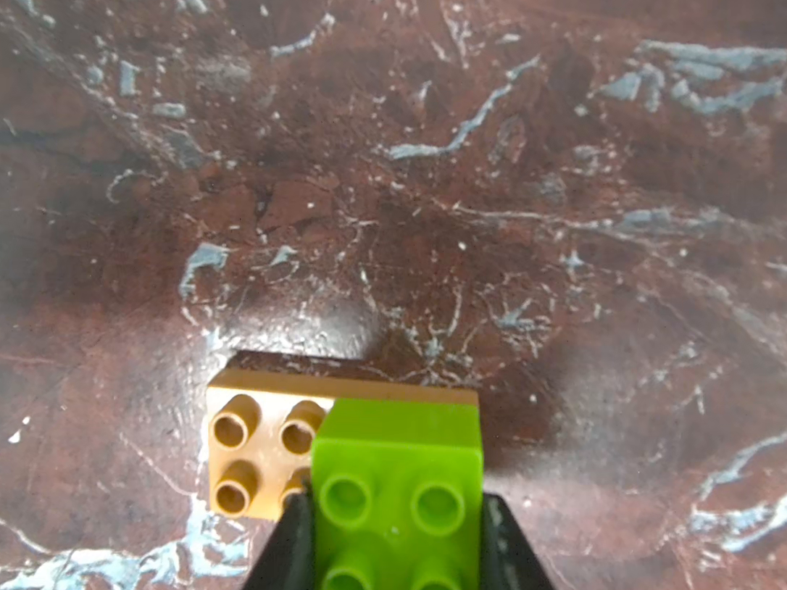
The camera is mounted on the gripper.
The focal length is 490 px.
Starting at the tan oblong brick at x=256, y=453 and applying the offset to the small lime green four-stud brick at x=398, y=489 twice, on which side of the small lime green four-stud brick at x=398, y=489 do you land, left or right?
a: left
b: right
b: right
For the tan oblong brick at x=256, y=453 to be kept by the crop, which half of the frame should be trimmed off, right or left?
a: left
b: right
b: right
